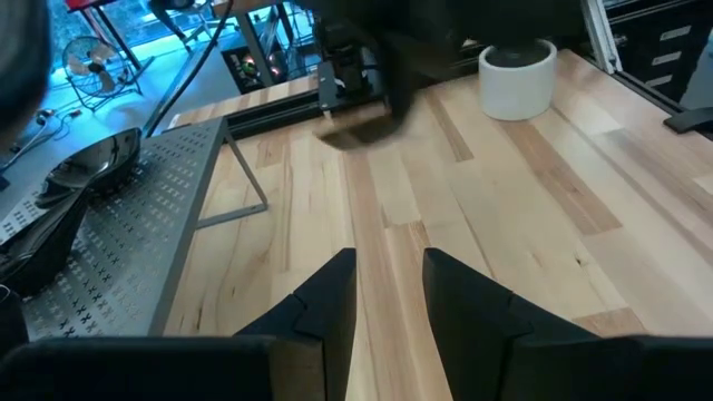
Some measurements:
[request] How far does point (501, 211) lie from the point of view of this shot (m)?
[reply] 0.384 m.
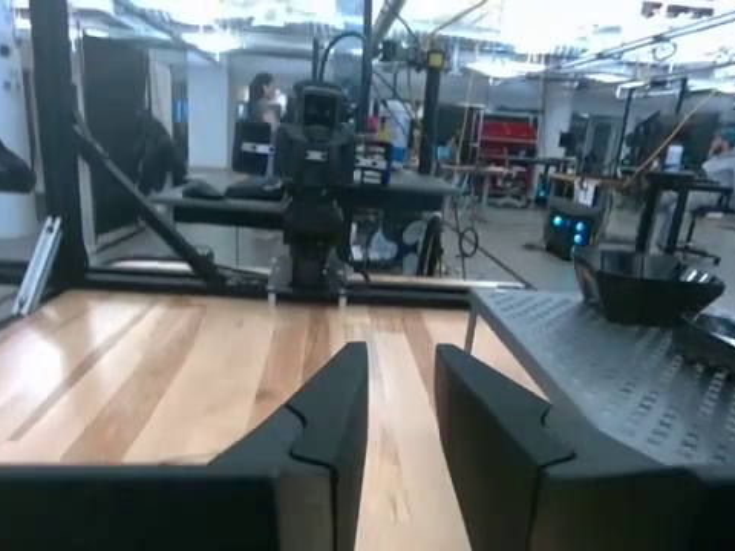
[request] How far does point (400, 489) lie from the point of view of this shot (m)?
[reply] 0.376 m.
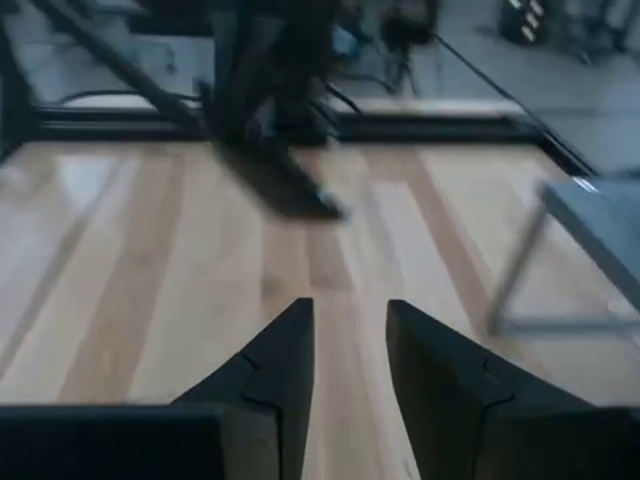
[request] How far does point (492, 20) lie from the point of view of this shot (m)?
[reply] 5.446 m.
